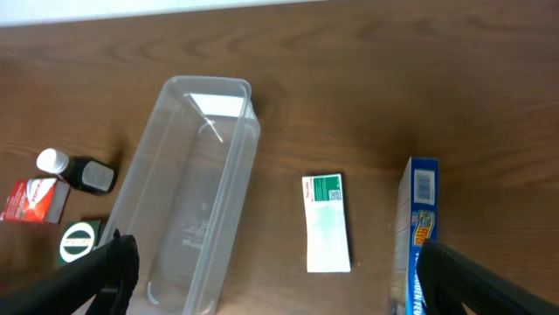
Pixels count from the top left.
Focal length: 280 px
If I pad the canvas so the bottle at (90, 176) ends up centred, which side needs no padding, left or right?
right
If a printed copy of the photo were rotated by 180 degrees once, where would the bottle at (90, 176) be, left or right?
right
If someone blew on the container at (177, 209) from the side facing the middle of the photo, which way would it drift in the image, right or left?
left
